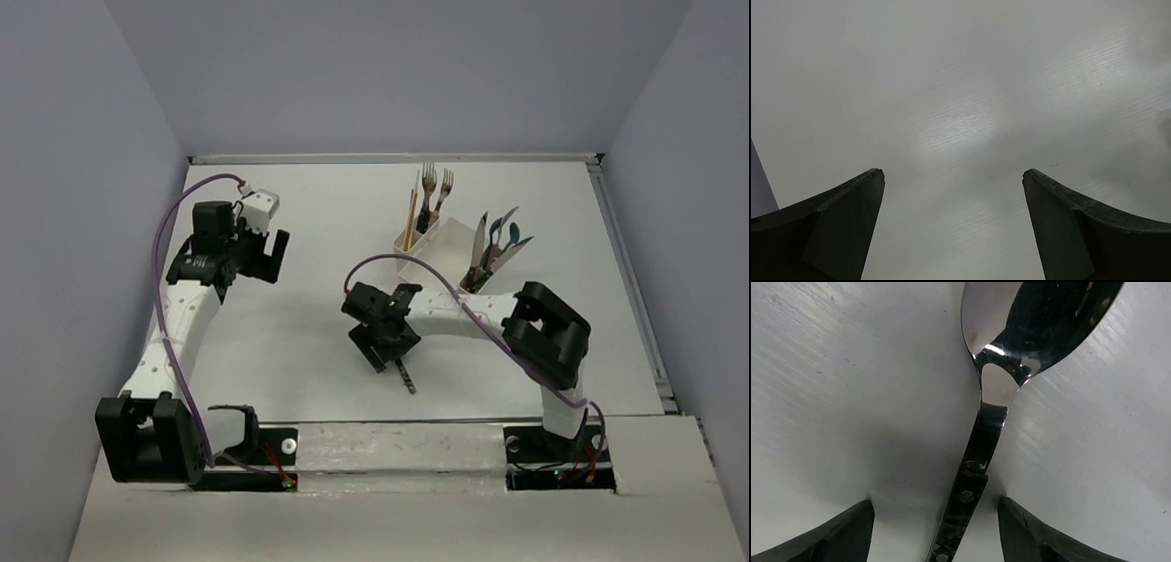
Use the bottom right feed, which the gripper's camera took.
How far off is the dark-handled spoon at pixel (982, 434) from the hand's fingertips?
48 mm
